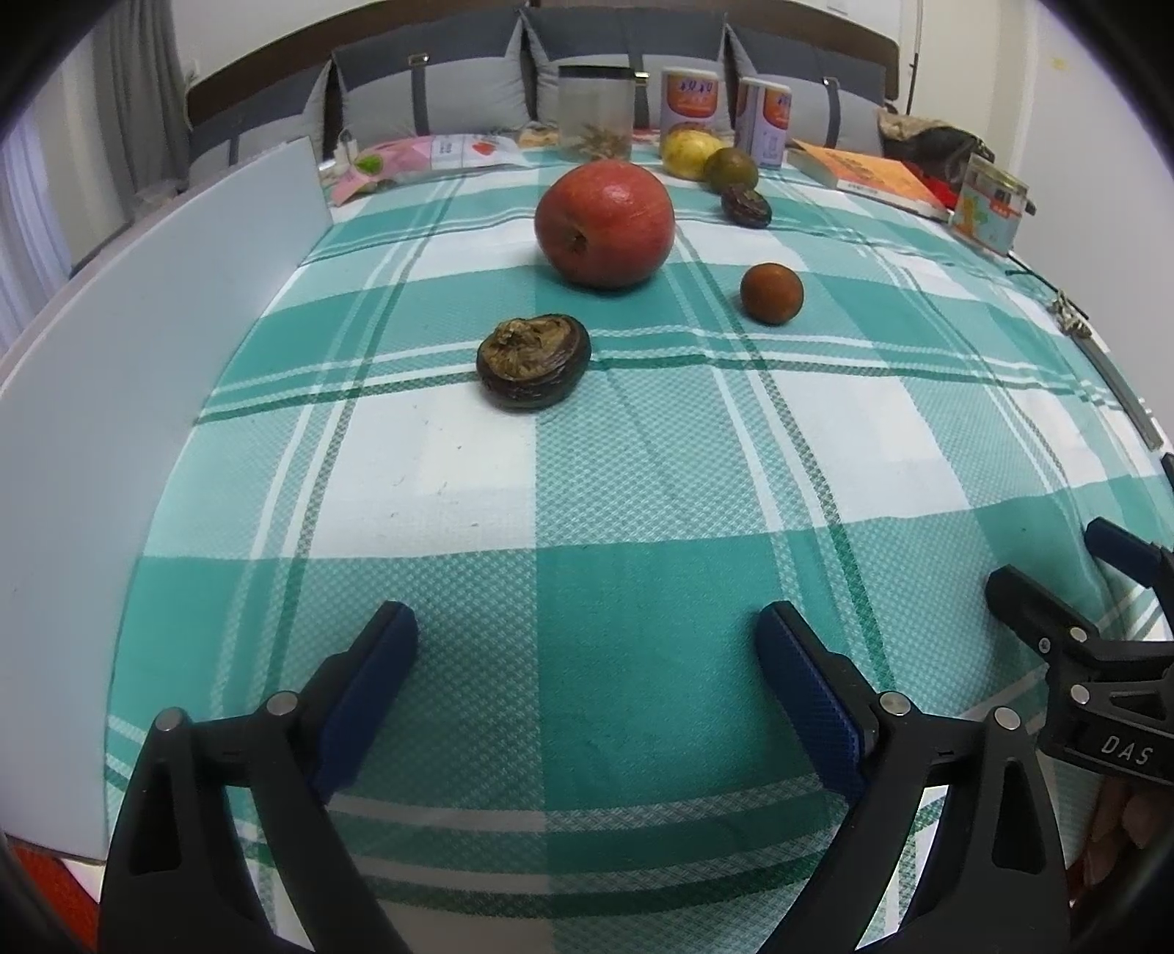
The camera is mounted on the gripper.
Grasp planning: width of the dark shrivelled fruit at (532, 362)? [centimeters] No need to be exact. About 4 centimeters
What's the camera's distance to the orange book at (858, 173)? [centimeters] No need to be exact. About 39 centimeters
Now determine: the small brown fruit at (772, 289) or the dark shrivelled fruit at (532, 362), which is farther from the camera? The small brown fruit
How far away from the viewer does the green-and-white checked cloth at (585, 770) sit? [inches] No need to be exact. About 4 inches
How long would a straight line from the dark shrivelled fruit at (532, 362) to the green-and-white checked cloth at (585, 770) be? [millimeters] About 123 millimeters
